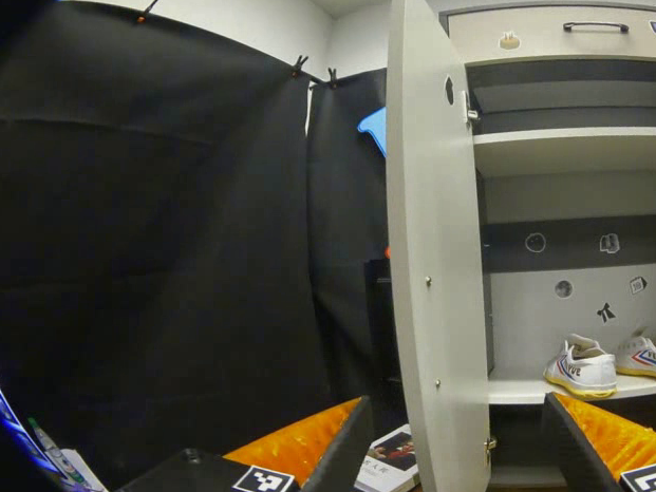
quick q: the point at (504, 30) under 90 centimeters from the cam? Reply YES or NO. YES
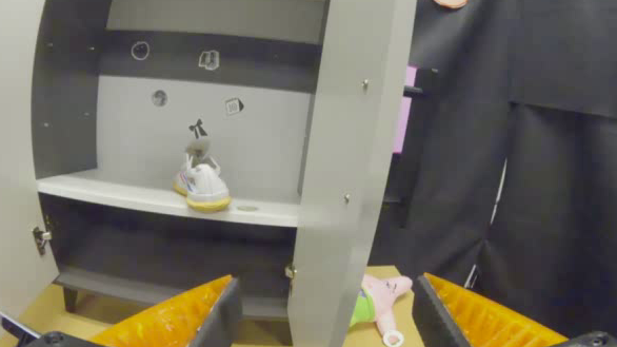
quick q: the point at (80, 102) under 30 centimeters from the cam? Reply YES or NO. NO
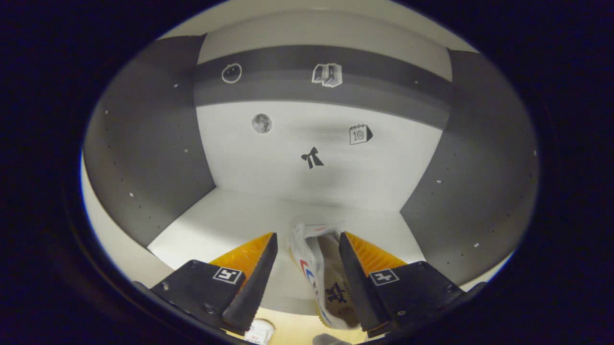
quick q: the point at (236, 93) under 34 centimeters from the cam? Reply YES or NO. YES
